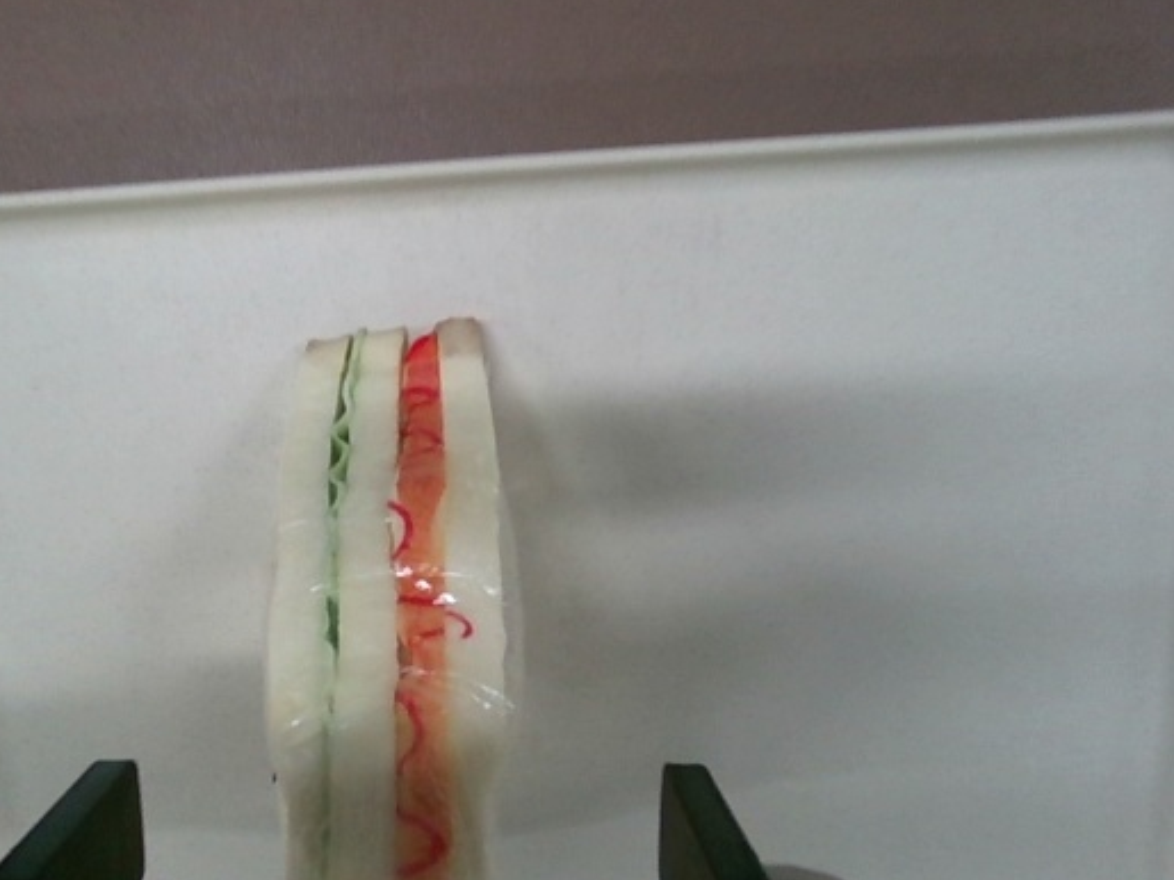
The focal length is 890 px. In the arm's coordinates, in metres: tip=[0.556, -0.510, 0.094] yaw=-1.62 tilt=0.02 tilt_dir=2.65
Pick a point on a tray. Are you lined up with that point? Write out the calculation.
Tray: pixel (849, 395)
Spot straight below the gripper: (408, 773)
Offset right in the picture ≈ 0.113 m
Offset up in the picture ≈ 0.063 m
Picture right, in the arm's axes = (cos(yaw), sin(yaw)) = (cos(-1.62), sin(-1.62)) = (-0.049, -0.999)
Picture up, in the arm's axes = (-sin(yaw), cos(yaw)) = (0.999, -0.049)
Move = offset right × picture right + offset up × picture up = 0.113 × (-0.049, -0.999) + 0.063 × (0.999, -0.049) = (0.057, -0.116) m
Target = tip + move = (0.556, -0.510) + (0.057, -0.116) = (0.613, -0.626) m
Length of the move = √(0.057² + (-0.116)²) = 0.129 m
Lined up (within 0.02 m)? 0.129 ≥ 0.02, so no
